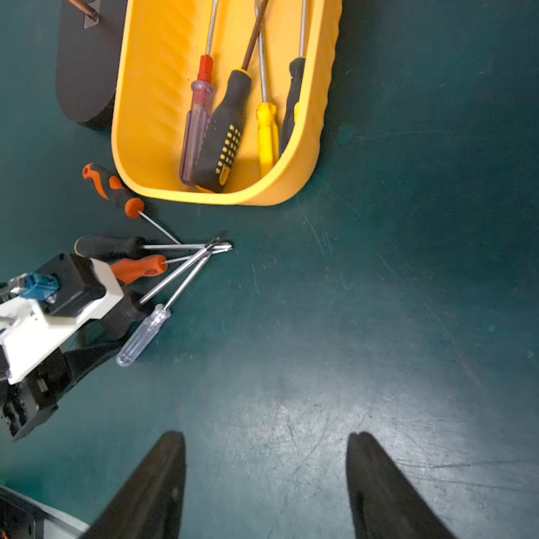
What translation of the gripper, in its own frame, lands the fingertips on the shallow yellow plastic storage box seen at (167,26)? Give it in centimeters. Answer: left 8 cm, up 15 cm and forward 27 cm
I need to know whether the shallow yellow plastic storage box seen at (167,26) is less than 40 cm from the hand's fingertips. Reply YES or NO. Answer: YES
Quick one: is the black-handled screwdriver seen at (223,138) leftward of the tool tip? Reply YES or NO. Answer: YES
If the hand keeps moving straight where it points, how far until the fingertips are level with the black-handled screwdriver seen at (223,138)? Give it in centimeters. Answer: 22 cm
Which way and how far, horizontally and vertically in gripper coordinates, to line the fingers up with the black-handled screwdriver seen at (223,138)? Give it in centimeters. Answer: left 3 cm and up 7 cm
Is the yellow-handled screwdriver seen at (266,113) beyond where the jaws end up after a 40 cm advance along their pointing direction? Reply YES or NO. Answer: NO
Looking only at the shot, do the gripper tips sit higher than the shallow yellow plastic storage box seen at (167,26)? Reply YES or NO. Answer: NO
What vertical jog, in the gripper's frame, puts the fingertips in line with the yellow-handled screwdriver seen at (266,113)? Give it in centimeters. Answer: up 8 cm
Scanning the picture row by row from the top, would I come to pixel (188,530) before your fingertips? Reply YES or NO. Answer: NO
